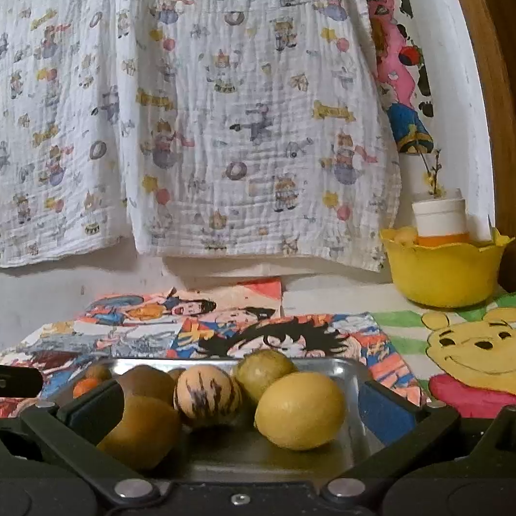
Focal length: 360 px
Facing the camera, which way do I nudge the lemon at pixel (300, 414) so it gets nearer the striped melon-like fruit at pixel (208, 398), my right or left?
right
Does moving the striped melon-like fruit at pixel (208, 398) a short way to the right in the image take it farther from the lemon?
no
